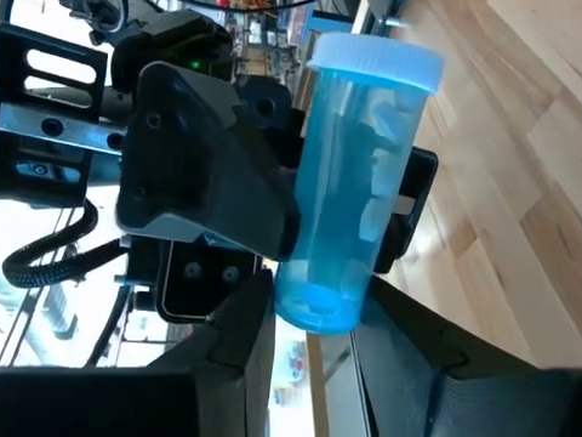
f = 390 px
At what distance from the camera does pixel column 220, row 271 appear?
Options: 19 cm | 11 cm | 6 cm

19 cm

Which is farther from the spot the photo was taken from, pixel column 420, row 61 or pixel column 553, row 384?
Options: pixel column 420, row 61 | pixel column 553, row 384

pixel column 420, row 61

nearer the camera? pixel column 541, row 41 or pixel column 452, row 338
Options: pixel column 452, row 338 | pixel column 541, row 41

pixel column 452, row 338

